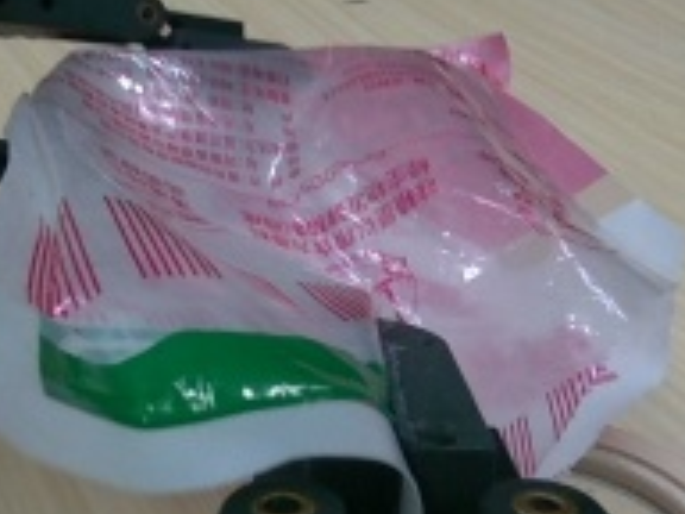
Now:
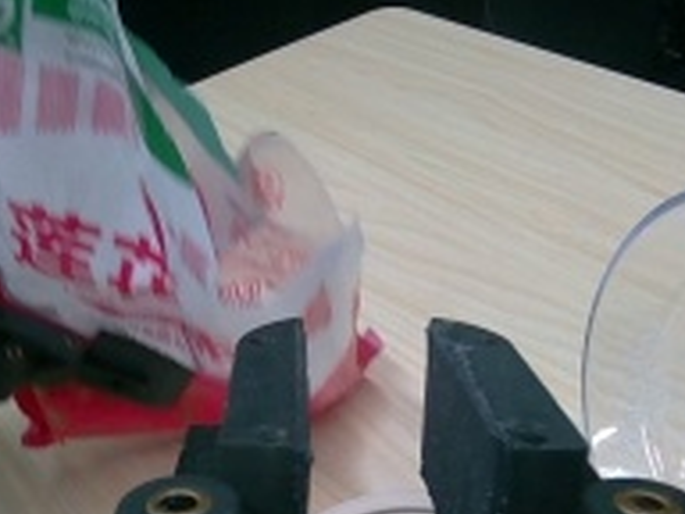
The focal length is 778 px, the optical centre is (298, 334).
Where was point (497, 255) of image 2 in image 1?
[610, 157]
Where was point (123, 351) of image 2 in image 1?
moved
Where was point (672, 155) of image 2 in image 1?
out of view
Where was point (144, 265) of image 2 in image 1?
moved
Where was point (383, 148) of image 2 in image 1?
[484, 26]
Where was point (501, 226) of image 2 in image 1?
[615, 126]
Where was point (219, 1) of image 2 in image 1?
out of view
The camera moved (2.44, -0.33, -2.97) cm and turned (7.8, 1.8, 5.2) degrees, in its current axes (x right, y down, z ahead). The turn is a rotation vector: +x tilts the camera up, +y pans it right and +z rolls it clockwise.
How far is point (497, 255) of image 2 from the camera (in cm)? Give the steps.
Same point in image 1: (610, 157)
Lens distortion: small
Without the rotation = (610, 157) rotated by (-7.8, -1.8, -5.2) degrees = (563, 242)
Disparity in x = 563 - 497 = 66 px
Pixels from centre = 563 - 298 = 265 px
Depth = (focal length * move right - pixels from centre * move ahead) / disparity = (778 * 2.44 - 265 * (-2.97)) / 66 = (1898.32 - (-787.05)) / 66 = 2685.37 / 66 = 40.7 cm
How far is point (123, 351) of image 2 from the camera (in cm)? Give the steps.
Same point in image 1: it moved, so can't triangulate
Depth by eye: about 24.7 cm
